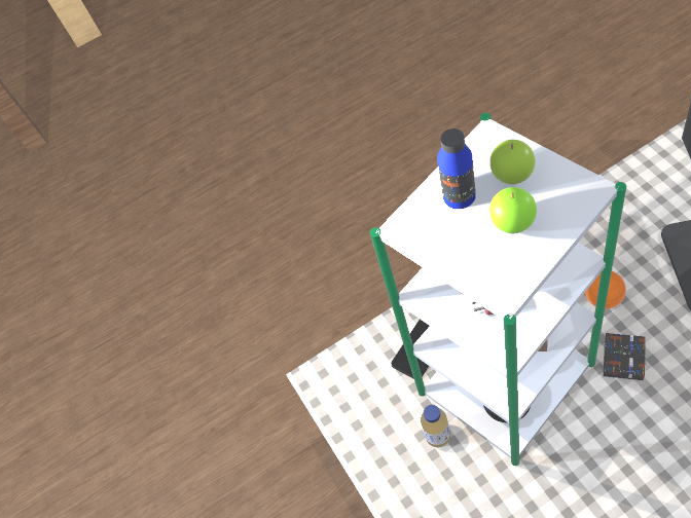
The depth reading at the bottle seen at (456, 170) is one hundred one centimetres.
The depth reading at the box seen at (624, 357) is one hundred fifty centimetres.
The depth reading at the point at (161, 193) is two hundred eighty-one centimetres.
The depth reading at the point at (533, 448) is one hundred forty-seven centimetres.
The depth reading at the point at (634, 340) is one hundred fifty-two centimetres.
